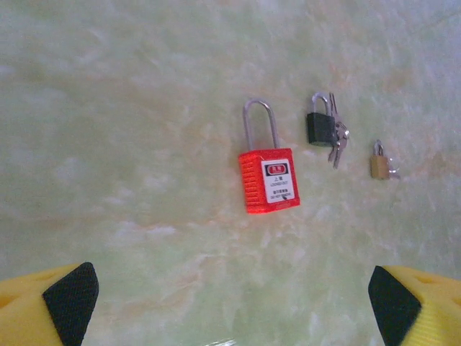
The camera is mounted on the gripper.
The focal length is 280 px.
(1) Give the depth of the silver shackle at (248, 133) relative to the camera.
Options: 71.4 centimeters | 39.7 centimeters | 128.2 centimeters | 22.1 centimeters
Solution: 22.1 centimeters
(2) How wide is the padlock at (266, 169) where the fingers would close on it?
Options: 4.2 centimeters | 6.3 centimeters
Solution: 4.2 centimeters
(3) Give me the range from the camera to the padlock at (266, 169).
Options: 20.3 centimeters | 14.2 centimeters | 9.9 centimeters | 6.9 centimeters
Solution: 20.3 centimeters
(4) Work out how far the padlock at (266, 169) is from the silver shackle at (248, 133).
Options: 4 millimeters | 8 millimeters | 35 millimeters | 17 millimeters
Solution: 35 millimeters
